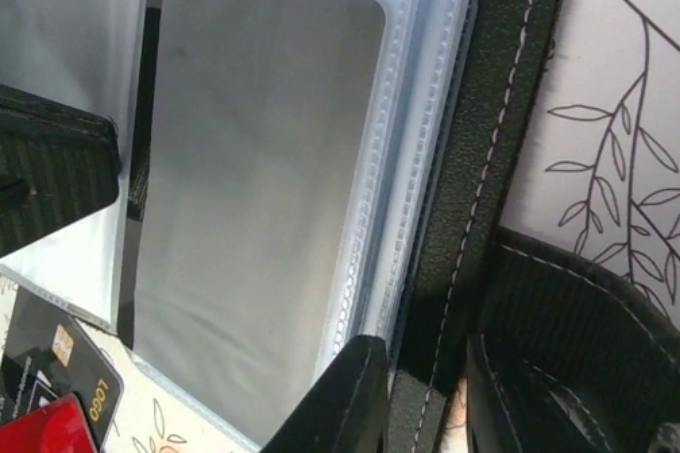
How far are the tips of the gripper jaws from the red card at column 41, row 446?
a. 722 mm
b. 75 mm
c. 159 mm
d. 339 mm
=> c
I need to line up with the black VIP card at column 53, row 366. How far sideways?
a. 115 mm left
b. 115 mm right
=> a
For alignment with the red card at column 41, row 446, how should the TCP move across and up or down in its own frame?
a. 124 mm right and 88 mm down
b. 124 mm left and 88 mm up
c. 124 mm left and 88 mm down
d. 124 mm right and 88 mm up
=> c
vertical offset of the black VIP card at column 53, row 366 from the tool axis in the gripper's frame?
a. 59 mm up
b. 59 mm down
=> b
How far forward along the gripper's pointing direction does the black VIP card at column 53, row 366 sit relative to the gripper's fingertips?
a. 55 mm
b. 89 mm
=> a
